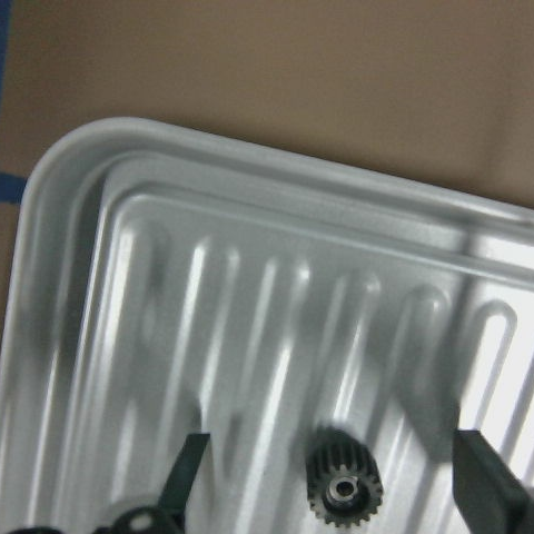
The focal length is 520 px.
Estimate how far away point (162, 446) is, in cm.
15.6
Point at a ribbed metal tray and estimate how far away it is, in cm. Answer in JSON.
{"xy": [247, 294], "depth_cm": 14.7}
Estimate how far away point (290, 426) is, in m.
0.15
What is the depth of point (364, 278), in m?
0.15
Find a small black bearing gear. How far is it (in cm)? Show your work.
Location: (346, 490)
Edge pixels: (308, 481), (379, 477)
Span in the image = √((379 − 308)² + (481 − 477)²) = 71 px
Physical span ≈ 2.0 cm
Depth = focal length × physical span / span in the image = 520 × 2.0 / 71 = 14.6 cm
